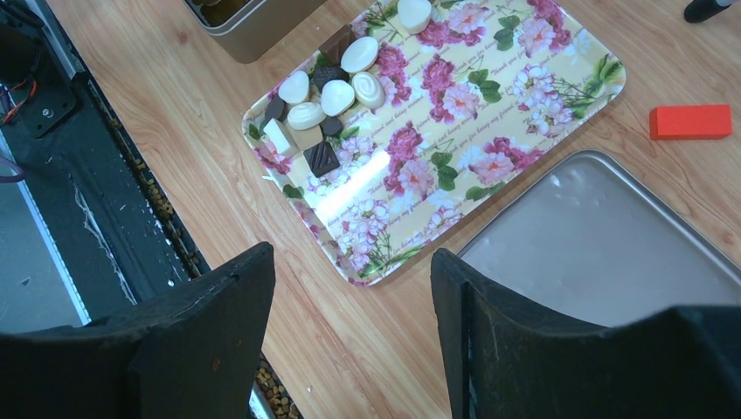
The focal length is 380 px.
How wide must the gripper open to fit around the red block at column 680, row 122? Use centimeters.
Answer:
2.7 centimeters
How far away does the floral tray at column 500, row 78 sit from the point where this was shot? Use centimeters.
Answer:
33.8 centimeters, roughly.
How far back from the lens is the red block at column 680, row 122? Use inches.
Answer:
The red block at column 680, row 122 sits about 11.6 inches away.
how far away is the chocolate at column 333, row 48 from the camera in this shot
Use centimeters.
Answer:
Its depth is about 35.5 centimeters.
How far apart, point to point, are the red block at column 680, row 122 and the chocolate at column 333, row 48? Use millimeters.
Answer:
approx 300 millimeters
